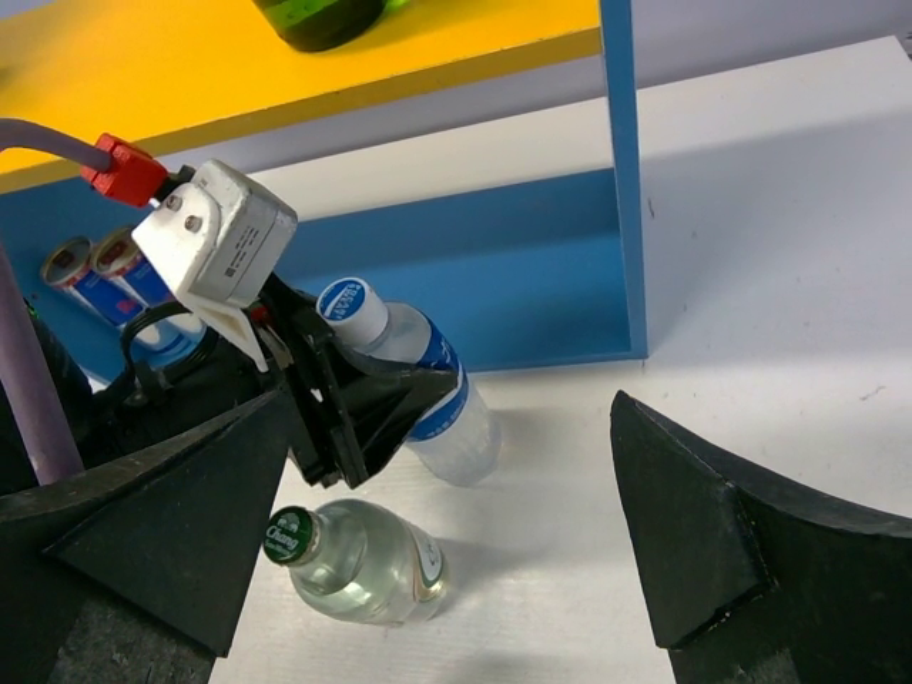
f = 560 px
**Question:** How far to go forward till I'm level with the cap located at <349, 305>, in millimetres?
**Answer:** 104 millimetres

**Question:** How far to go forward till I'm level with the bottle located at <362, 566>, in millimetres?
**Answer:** 13 millimetres

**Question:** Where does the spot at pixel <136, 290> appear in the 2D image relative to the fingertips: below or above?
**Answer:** Above

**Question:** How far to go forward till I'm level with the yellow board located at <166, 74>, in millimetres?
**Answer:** 221 millimetres

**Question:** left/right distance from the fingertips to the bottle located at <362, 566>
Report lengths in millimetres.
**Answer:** Left: 49 millimetres

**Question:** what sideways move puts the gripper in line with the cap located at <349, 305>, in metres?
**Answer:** Left: 0.053 metres

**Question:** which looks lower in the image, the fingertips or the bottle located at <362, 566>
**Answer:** The bottle located at <362, 566>

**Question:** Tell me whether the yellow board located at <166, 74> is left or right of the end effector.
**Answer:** Left

